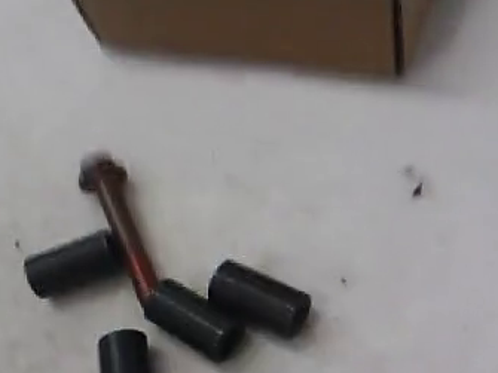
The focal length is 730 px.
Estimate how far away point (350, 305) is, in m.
0.206
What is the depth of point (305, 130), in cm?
21.9
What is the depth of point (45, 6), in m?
0.238
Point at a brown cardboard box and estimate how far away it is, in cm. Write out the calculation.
Location: (369, 23)
Endpoints: (81, 10), (427, 10)
Apparent size = 427 − 81 = 346 px
Physical size ≈ 10.7 cm
Distance = focal length × physical size / apparent size = 730 × 10.7 / 346 = 22.6 cm
